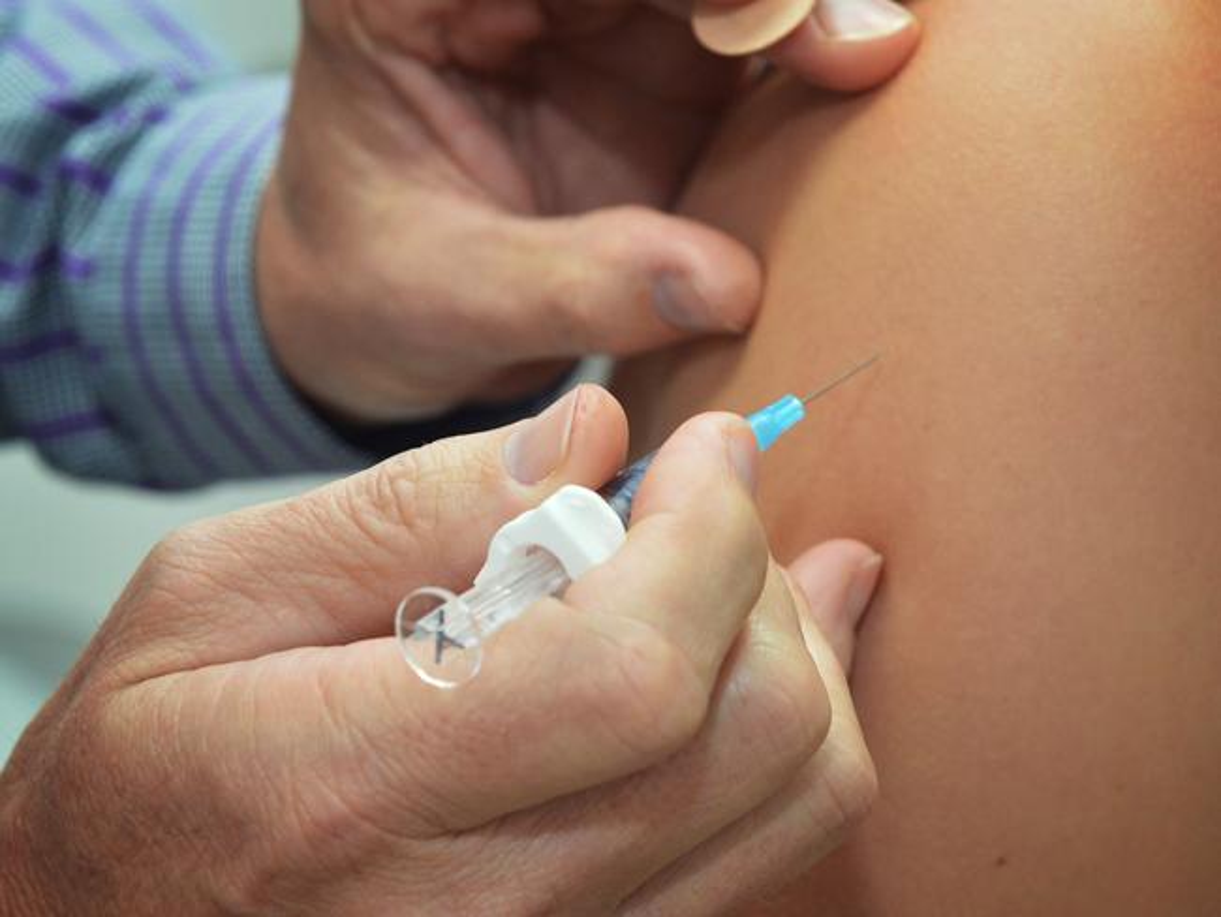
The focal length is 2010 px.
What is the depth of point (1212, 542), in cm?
24.5
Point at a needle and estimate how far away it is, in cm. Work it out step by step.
Location: (840, 380)
Edge pixels: (803, 403), (880, 356)
Size in the image = sqrt((880 - 803)^2 + (403 - 356)^2) = 90 px
Actual size ≈ 1.2 cm
Distance from the camera = focal length * actual size / size in the image = 2010 * 1.2 / 90 = 26.8 cm
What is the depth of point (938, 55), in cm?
27.3
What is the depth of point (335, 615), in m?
0.23
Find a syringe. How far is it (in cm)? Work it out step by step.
Location: (545, 557)
Edge pixels: (402, 651), (876, 357)
Size in the image = sqrt((876 - 402)^2 + (651 - 357)^2) = 558 px
Actual size ≈ 5.9 cm
Distance from the camera = focal length * actual size / size in the image = 2010 * 5.9 / 558 = 21.3 cm
